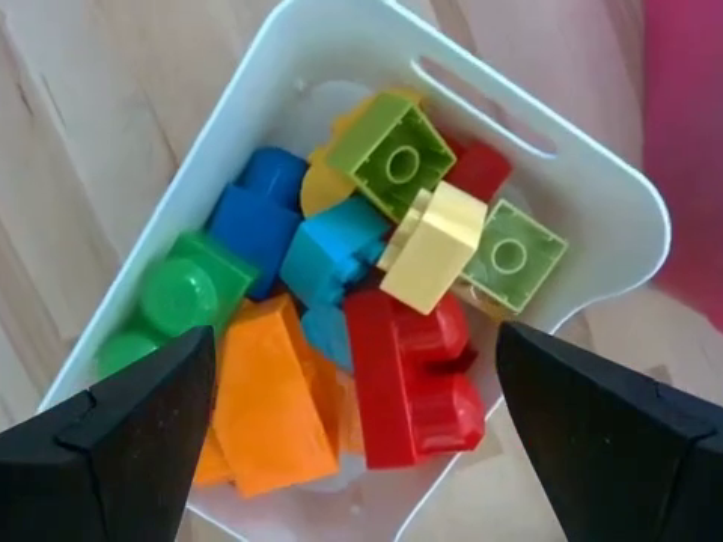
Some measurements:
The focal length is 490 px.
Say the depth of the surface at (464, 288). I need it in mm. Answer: 205
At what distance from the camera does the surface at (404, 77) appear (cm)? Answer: 17.7
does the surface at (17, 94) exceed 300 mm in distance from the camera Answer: nope
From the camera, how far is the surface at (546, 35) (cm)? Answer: 22.0
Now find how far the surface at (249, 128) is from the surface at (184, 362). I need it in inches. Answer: 4.6
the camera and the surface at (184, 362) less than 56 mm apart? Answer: nope
